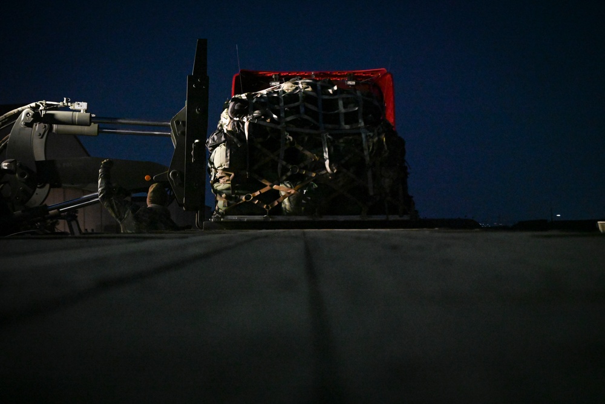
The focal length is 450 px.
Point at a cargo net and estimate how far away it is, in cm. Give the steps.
Location: (308, 153)
Endpoints: (208, 149), (404, 155)
Size in pixels = √((404 − 208)² + (155 − 149)²) = 196 px
Actual size ≈ 199.9 cm
Distance from the camera = focal length × actual size ÷ size in pixels = 450 × 199.9 ÷ 196 = 459.0 cm
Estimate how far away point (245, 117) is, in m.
4.489
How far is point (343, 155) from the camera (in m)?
4.500
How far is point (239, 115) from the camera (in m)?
4.517
